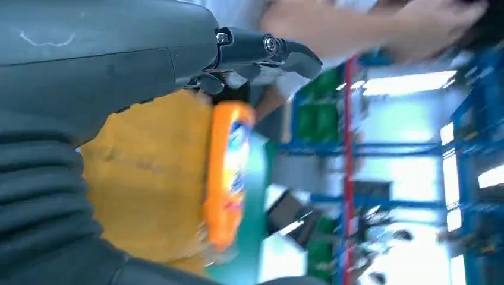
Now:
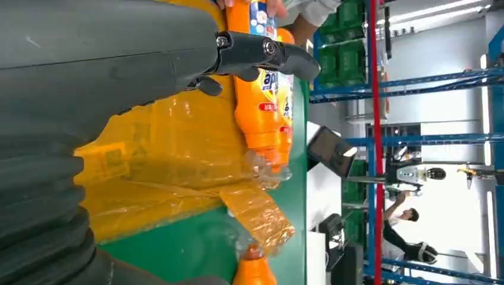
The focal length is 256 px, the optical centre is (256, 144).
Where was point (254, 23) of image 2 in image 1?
hidden
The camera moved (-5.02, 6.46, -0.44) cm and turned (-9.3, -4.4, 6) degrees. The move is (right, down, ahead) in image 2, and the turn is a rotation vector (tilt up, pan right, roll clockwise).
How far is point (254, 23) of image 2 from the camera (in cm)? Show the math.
Match in image 1: hidden, so can't triangulate
Depth: about 41.3 cm
